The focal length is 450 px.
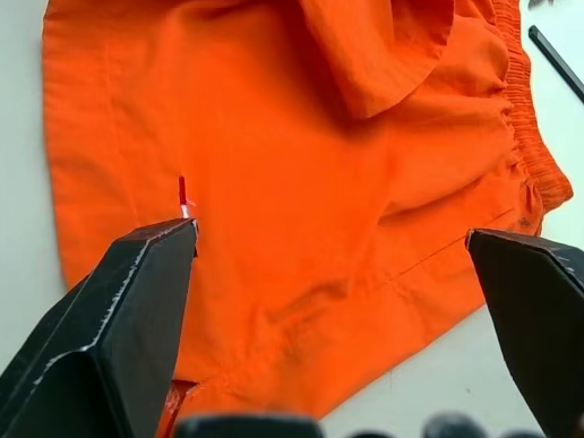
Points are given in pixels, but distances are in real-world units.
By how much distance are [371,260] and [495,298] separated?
5.56 inches

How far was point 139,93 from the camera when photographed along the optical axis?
18.3 centimetres

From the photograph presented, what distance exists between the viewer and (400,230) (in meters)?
0.247

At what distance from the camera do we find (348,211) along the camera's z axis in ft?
0.748

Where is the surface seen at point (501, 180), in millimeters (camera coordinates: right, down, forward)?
(142, -26, 296)

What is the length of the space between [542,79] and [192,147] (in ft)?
1.283

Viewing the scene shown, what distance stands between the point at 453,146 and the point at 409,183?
0.161 feet

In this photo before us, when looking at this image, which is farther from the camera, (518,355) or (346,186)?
(346,186)

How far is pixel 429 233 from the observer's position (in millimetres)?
258

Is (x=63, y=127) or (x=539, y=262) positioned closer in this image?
(x=539, y=262)

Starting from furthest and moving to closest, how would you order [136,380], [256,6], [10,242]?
1. [256,6]
2. [10,242]
3. [136,380]

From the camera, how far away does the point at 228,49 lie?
0.212m

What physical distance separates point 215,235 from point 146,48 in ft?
0.278

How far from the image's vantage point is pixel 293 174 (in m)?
0.218

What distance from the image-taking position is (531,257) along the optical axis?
0.252 feet

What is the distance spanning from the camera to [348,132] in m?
0.239

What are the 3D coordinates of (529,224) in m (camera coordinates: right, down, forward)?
(0.165, 0.004, 0.305)

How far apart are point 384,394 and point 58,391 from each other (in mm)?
206

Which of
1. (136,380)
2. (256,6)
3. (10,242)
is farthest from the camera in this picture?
(256,6)

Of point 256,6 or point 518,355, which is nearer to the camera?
point 518,355

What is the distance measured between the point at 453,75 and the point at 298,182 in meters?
0.144

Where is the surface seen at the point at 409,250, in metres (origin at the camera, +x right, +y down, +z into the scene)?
(0.065, 0.017, 0.248)

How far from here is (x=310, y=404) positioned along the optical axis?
19.7cm
